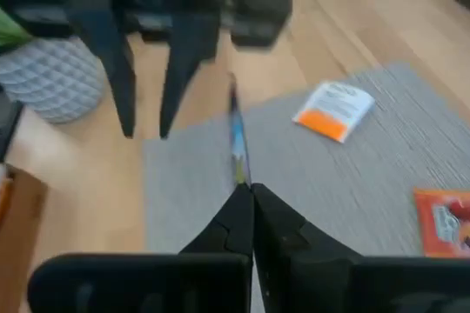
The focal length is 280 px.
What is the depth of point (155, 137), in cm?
38.8
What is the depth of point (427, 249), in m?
0.233
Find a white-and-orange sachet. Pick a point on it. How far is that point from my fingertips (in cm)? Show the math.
Where the fingertips would meet: pixel (249, 205), depth: about 10.9 cm
White-and-orange sachet: pixel (335, 108), depth: about 34.5 cm
Forward = object depth - fingertip depth = 34.5 - 10.9 = 23.6 cm
Right of the fingertips: about 12.8 cm
Down from the fingertips: about -7.8 cm
Total distance = sqrt(forward^2 + right^2 + down^2) = sqrt(23.6^2 + 12.8^2 + (-7.8)^2) = 28.0 cm
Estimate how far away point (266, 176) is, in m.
0.316
